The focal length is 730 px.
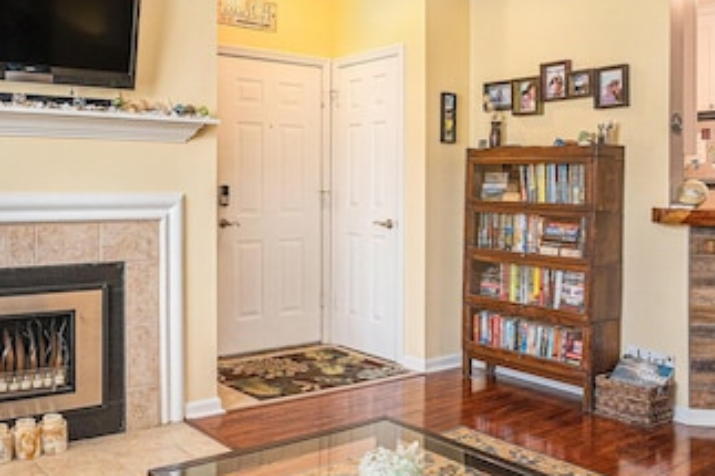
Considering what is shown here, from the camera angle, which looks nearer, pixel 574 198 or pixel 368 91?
pixel 574 198

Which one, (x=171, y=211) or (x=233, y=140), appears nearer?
(x=171, y=211)

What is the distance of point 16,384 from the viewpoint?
2987 millimetres

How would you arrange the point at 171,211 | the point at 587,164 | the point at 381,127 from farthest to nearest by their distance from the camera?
1. the point at 381,127
2. the point at 587,164
3. the point at 171,211

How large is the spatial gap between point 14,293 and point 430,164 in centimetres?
267

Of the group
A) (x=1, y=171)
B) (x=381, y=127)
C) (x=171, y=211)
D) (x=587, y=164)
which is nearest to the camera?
(x=1, y=171)

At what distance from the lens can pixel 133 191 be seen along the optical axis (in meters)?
3.27

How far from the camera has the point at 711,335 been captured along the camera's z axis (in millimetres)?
3959

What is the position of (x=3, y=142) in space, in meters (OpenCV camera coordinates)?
(-1.50, -0.40, 2.86)

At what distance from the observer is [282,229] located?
16.4 ft

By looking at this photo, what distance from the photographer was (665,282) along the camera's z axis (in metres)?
4.08

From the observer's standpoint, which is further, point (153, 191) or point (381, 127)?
point (381, 127)

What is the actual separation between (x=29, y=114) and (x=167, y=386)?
1.44 meters

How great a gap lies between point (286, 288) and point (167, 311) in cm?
171

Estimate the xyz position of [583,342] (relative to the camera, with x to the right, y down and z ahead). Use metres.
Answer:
(1.13, 0.53, 4.08)

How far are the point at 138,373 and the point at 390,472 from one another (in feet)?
5.46

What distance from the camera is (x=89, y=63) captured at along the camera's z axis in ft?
9.88

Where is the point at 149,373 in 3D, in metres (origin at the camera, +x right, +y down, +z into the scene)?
(-0.99, 0.64, 3.37)

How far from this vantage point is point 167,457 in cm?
305

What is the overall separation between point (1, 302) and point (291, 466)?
1.53m

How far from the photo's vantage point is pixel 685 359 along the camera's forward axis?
4.01 metres

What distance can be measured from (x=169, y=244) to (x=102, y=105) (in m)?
0.73

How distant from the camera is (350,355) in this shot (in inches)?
196
